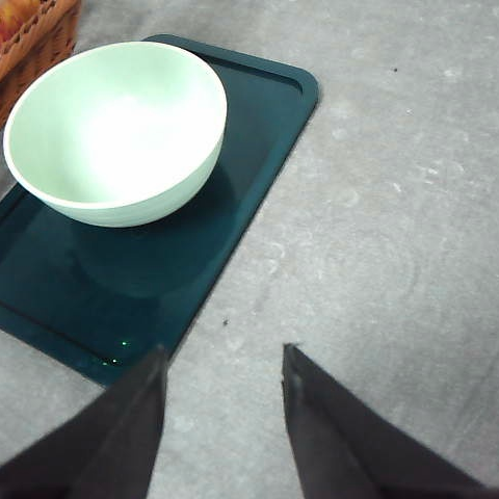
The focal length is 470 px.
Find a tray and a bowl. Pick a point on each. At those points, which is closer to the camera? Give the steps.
Tray: pixel (93, 295), depth ≈ 28.8 cm
Bowl: pixel (113, 137), depth ≈ 33.3 cm
Depths: 28.8 < 33.3
Closer to the camera: tray
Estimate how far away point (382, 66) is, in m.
0.36
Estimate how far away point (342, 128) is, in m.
0.34
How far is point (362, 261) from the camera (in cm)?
28.6
